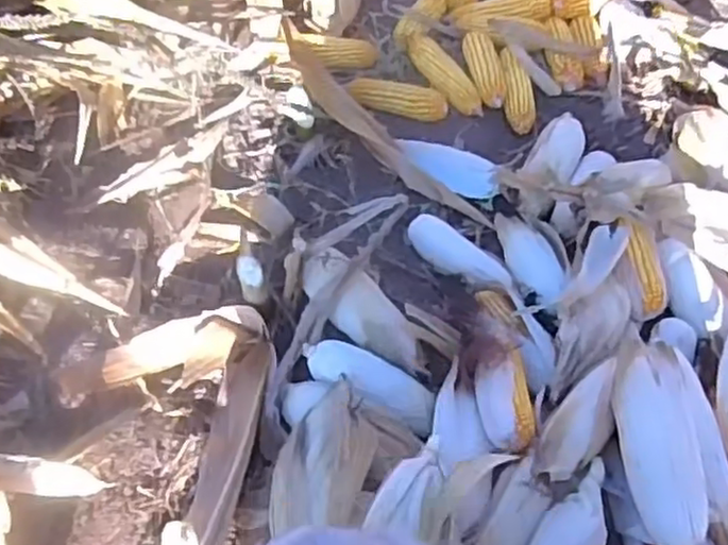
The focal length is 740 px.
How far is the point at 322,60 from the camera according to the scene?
124.3cm

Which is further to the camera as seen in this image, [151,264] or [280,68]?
[280,68]

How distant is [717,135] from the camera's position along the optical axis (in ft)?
3.568

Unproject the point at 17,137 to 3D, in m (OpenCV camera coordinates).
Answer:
(-0.560, -0.218, 1.207)

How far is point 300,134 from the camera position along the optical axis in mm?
1157

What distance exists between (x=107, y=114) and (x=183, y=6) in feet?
0.702

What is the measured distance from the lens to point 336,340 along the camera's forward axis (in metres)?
0.894

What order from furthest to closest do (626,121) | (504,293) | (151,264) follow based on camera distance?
(626,121) > (151,264) > (504,293)

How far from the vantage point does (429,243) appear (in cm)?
101.7

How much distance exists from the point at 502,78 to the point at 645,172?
0.320m

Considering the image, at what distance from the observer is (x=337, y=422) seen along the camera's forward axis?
2.530 ft

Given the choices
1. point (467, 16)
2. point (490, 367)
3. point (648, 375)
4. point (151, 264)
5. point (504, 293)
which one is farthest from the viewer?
point (467, 16)

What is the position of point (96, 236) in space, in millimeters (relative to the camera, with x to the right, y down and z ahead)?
(-393, -53, 1093)

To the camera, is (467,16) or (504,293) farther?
(467,16)

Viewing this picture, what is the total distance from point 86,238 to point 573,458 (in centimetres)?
74.1

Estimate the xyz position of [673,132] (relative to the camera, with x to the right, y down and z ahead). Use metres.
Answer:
(0.478, -0.216, 1.147)

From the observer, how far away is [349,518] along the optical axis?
0.744 metres

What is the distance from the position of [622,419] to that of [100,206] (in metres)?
0.780

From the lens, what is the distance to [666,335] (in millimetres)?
913

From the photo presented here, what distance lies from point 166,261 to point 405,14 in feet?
2.042

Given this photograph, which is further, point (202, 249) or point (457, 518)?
point (202, 249)

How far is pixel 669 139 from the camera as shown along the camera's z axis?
3.814 feet

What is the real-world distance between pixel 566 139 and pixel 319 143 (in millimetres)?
369
